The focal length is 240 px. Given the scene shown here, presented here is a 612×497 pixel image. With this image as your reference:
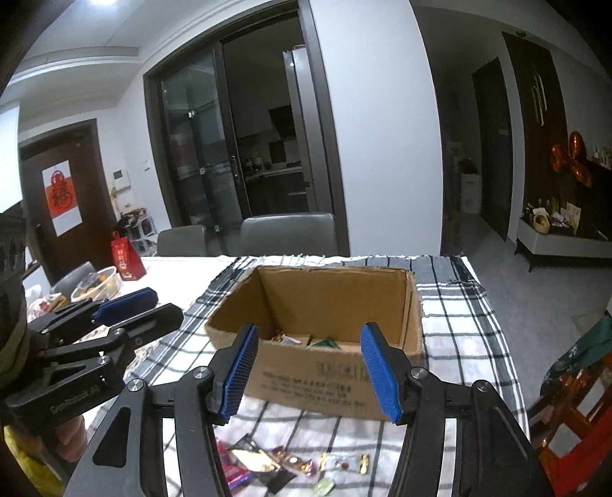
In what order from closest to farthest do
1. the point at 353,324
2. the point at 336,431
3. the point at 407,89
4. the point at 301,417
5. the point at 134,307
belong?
the point at 134,307 → the point at 336,431 → the point at 301,417 → the point at 353,324 → the point at 407,89

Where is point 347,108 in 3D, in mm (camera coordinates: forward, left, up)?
(1083, -206, 855)

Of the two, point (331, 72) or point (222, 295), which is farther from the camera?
point (331, 72)

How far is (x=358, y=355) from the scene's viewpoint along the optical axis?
0.611 ft

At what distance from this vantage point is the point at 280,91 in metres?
2.879

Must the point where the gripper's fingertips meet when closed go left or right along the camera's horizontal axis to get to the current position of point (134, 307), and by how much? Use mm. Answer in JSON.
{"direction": "left", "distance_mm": 140}

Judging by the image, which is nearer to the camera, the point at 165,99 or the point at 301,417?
the point at 301,417

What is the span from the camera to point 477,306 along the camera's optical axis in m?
0.390

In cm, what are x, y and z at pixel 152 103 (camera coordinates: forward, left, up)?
(134.3, 136.9, 139.1)

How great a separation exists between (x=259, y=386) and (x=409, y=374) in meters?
0.254

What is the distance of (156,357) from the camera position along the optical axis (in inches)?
15.74

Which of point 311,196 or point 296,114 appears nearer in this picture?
point 296,114

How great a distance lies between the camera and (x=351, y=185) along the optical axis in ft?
4.292

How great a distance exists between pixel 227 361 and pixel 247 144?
415.3cm

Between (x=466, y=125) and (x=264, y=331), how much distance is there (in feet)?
12.166

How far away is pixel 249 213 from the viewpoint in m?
1.715

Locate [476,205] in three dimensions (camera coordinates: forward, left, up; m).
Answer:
(2.680, -2.375, 0.821)

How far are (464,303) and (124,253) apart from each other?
44.40 inches

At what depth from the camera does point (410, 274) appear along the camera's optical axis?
282mm

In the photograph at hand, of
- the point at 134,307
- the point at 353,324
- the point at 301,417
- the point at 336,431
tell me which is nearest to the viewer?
the point at 134,307

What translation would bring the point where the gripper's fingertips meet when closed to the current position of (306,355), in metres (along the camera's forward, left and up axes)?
(0.076, 0.004, -0.048)

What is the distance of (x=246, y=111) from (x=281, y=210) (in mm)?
1805

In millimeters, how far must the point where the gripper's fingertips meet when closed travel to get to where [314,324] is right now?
261

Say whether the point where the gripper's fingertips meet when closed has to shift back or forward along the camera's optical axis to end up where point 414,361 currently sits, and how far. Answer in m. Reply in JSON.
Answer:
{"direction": "forward", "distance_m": 0.046}

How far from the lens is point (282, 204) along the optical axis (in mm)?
3589

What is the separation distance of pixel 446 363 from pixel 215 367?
0.355 meters

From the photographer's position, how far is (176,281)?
2.359ft
